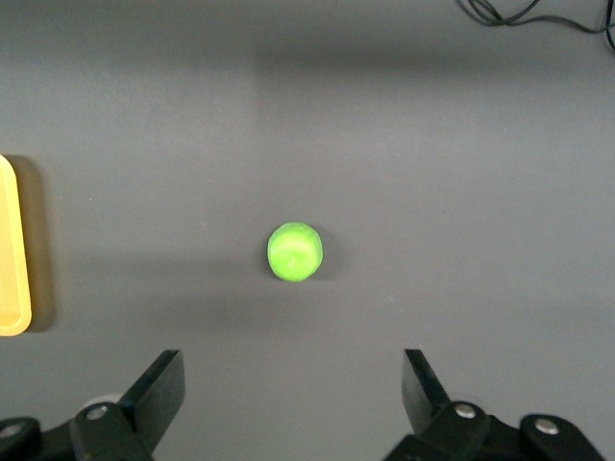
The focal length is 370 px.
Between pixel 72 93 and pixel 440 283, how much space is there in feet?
1.895

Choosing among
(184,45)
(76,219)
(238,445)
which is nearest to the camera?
(184,45)

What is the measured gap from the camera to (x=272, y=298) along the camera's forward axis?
546mm

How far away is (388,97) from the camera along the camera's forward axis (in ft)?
1.626

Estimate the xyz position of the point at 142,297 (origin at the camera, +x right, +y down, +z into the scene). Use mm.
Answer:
(-248, 97, 549)

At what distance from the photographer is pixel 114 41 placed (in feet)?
1.604

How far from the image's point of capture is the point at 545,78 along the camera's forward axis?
0.488 metres

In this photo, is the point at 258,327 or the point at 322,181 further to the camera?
the point at 258,327

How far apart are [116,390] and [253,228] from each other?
340mm

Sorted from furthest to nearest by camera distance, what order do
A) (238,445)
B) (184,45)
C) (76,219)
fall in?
(238,445) > (76,219) > (184,45)

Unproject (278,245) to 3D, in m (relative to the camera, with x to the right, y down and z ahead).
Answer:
(-0.039, 0.016, 0.452)

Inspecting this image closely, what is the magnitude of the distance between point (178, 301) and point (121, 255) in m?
0.105

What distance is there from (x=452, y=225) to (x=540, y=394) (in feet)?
1.000

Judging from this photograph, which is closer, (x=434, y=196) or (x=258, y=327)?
(x=434, y=196)

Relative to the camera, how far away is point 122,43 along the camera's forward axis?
48.9 centimetres

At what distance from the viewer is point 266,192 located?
0.520 metres

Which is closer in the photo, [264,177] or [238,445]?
[264,177]

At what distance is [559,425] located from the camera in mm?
95

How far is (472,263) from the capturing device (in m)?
0.533

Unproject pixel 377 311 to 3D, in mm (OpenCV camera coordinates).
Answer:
(99, 117, 547)

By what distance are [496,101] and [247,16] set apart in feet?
1.141

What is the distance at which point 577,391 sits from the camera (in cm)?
56.4

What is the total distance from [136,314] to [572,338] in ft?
2.138
